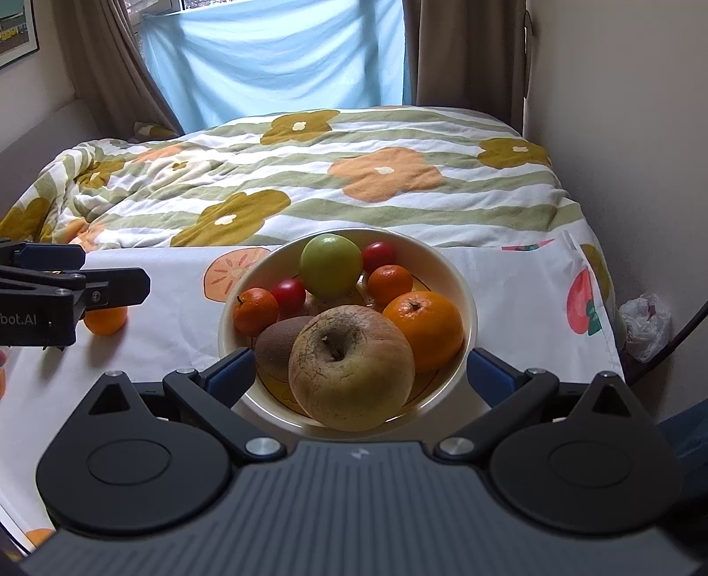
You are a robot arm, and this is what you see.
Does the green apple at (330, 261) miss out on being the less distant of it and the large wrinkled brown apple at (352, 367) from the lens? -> yes
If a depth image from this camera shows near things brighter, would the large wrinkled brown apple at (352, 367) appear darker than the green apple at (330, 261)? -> no
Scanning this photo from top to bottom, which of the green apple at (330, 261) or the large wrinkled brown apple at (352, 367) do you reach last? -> the large wrinkled brown apple
